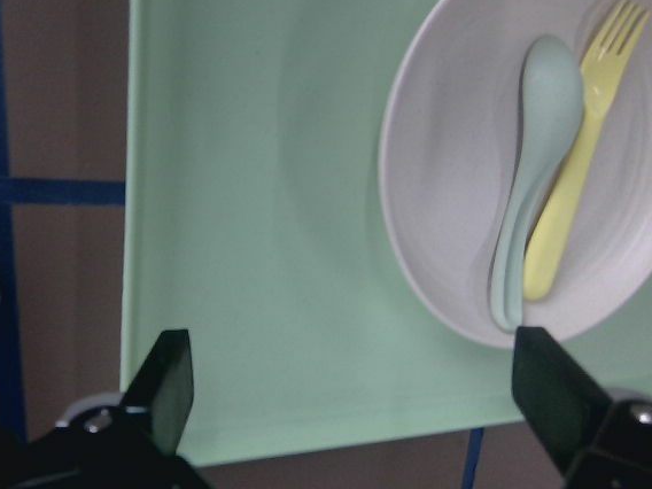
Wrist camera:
Euclidean distance to the handle at (551, 231) from fingertips:
17 centimetres
fingertip plane to the yellow fork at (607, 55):
14 centimetres
planar gripper move to the yellow fork:
right 14 centimetres; up 9 centimetres
